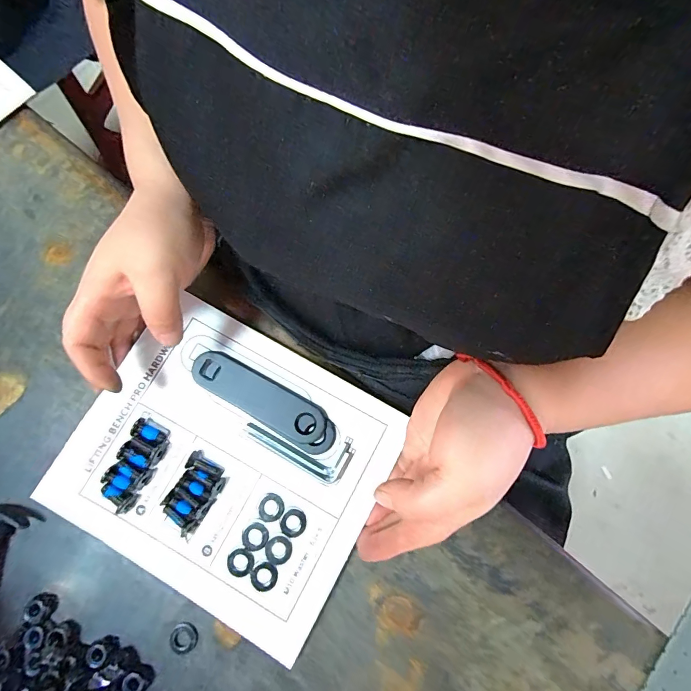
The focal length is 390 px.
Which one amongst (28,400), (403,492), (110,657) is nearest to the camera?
(403,492)

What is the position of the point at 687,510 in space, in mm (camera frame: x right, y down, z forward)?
(934, 450, 1061)

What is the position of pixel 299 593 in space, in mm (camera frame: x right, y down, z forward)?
(-33, 176, 276)

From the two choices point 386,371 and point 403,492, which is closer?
point 403,492

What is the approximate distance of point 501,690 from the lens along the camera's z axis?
27.2 centimetres

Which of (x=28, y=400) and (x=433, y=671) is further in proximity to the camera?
(x=28, y=400)

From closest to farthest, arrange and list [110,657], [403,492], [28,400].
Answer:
[403,492] < [110,657] < [28,400]

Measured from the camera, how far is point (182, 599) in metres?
0.290

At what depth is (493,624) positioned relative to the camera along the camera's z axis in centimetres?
28.0

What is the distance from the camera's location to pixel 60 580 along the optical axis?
0.962 feet

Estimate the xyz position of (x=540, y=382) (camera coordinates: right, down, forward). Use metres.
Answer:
(0.103, 0.020, 0.206)

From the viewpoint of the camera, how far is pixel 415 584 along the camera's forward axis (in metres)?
0.287

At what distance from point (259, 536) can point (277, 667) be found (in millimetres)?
92

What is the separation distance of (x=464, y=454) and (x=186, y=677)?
0.260m

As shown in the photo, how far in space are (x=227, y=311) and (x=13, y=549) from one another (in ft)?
0.794

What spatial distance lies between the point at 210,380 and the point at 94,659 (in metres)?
0.208

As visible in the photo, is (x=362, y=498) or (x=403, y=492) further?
(x=362, y=498)

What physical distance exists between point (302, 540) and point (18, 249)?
35.9 cm

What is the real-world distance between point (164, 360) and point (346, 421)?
0.500 ft

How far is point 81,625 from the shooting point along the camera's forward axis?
0.930 ft

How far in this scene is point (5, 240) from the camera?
35.5cm

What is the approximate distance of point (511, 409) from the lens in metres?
0.204

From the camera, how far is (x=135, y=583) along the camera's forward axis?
0.294m
